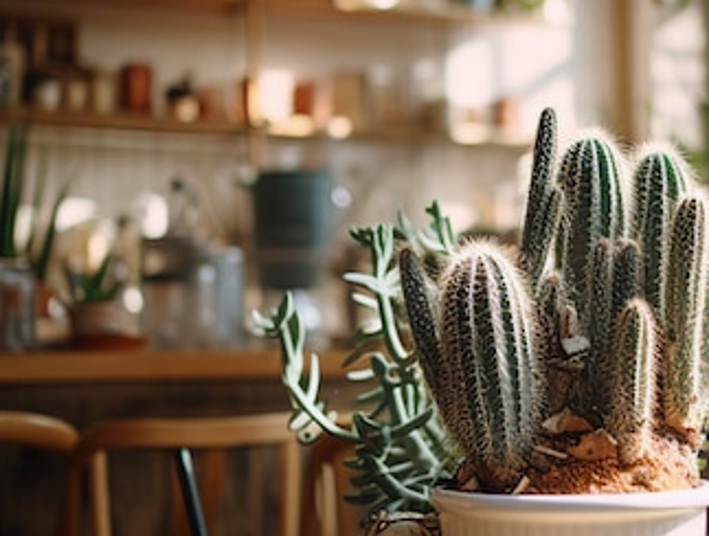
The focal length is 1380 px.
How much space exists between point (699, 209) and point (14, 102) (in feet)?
13.7

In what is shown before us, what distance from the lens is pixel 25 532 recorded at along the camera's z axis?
9.06 ft

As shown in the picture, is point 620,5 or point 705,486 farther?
point 620,5

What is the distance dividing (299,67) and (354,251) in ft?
3.11

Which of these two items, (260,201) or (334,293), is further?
(334,293)

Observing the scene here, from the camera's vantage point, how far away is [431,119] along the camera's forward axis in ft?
17.6

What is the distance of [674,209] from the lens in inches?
40.7

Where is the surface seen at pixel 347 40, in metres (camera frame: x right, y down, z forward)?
(-0.02, -0.91, 5.54)

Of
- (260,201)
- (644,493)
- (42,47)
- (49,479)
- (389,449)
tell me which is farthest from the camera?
(42,47)

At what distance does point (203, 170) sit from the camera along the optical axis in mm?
5351

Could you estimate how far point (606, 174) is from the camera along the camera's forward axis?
3.55 ft

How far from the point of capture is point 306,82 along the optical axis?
5.37 metres

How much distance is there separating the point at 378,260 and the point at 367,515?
9.8 inches

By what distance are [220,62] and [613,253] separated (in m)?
4.49

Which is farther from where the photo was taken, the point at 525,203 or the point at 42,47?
the point at 42,47

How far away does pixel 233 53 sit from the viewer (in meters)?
5.41

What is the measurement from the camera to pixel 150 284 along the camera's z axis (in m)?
3.50

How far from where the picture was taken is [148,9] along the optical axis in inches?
210

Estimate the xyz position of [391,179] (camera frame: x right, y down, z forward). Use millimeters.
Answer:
(151, -356, 5524)

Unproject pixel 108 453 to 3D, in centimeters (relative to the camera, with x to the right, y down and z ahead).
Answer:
(-48, 37, 277)

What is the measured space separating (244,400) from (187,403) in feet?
0.38

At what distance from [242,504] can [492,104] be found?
3030 mm

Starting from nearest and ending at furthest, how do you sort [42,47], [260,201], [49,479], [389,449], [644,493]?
1. [644,493]
2. [389,449]
3. [49,479]
4. [260,201]
5. [42,47]
